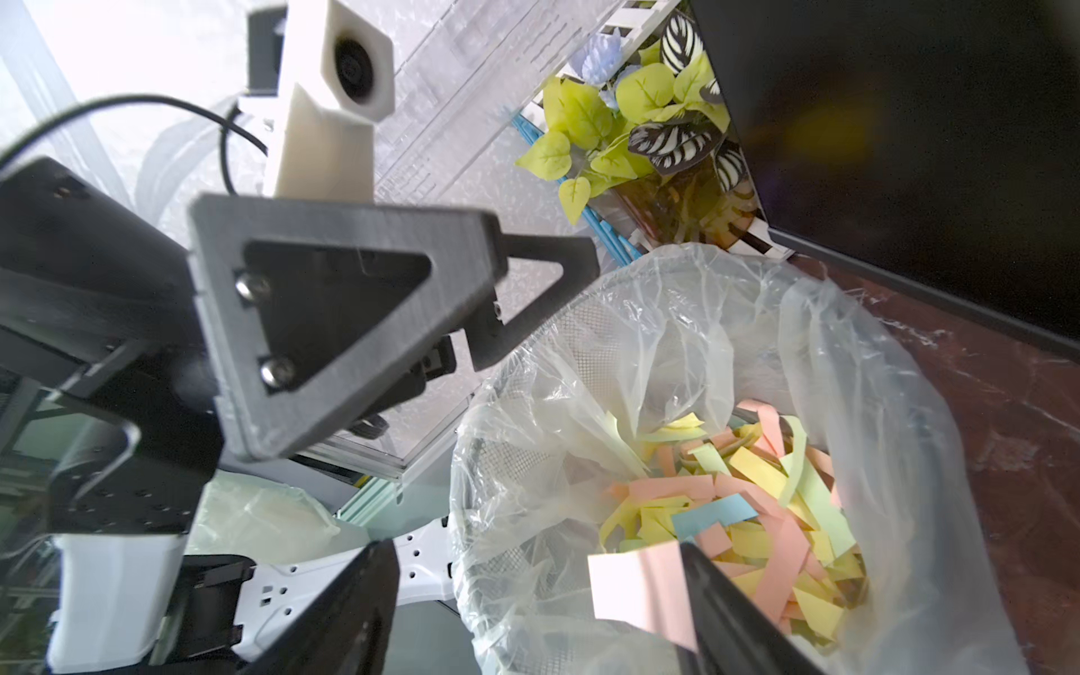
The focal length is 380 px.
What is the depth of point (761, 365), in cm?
25.3
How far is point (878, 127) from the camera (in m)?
0.154
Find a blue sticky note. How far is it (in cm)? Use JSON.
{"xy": [725, 512], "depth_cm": 32.2}
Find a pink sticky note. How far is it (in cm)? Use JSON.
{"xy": [654, 584], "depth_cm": 9.6}
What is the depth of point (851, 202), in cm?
19.7
